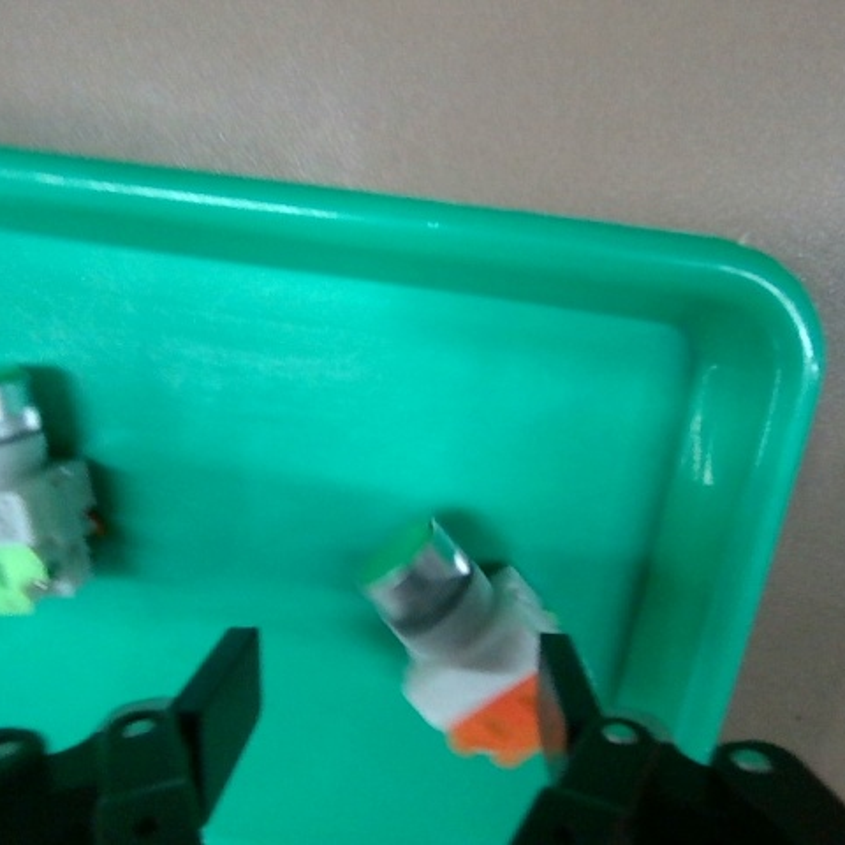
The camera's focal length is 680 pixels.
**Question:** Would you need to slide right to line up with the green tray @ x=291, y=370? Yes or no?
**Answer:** No.

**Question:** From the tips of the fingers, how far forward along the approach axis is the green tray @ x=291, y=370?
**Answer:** 29mm.

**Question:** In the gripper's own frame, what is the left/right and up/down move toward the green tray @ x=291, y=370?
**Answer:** Left by 31mm and up by 76mm.

